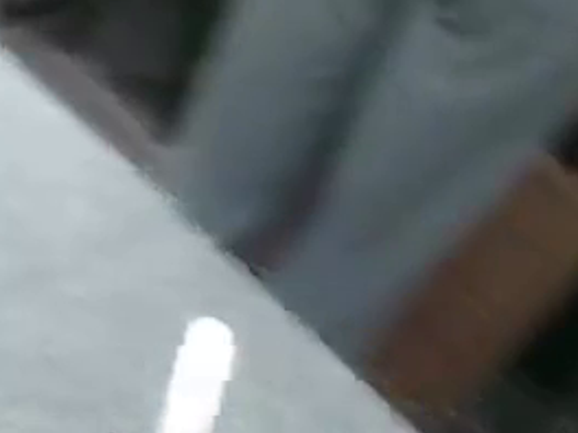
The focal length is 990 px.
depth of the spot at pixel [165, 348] 539 mm.
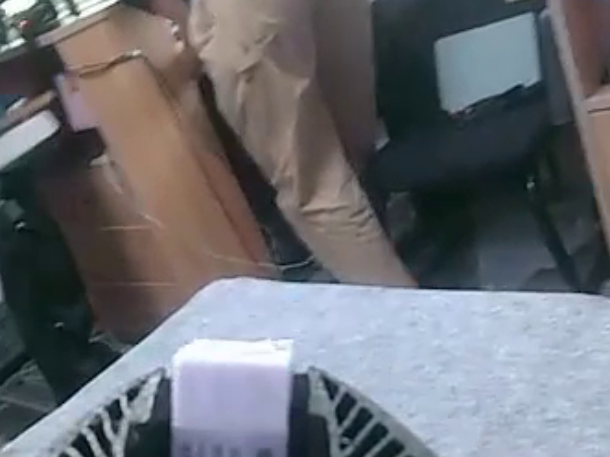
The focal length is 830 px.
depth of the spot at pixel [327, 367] 553 mm.
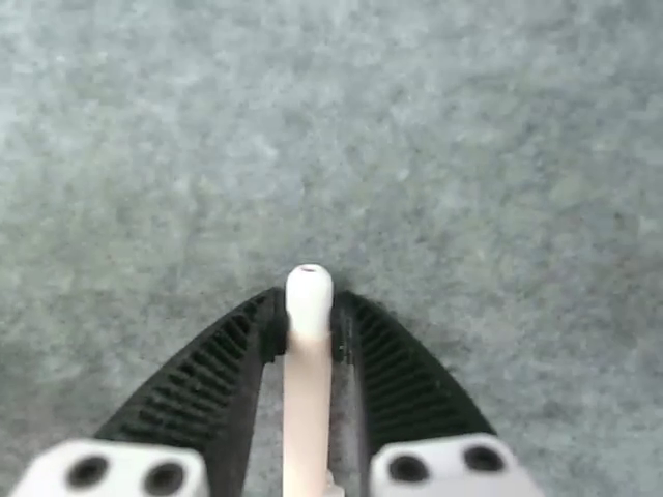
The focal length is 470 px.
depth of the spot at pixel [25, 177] 136 mm.
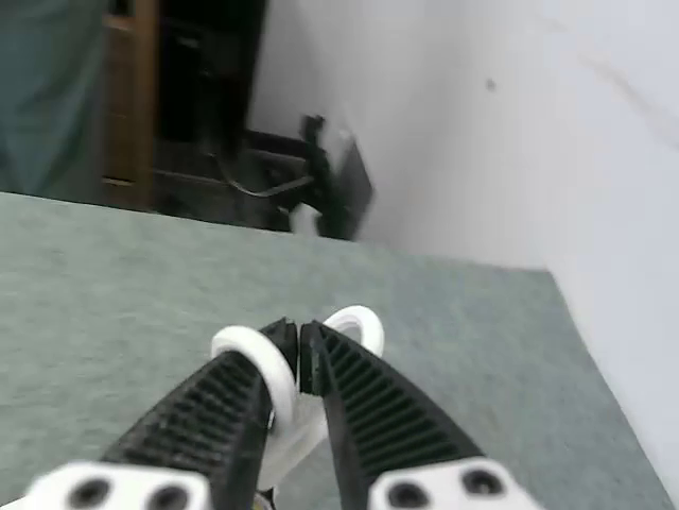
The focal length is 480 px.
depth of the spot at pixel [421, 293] 493 mm.
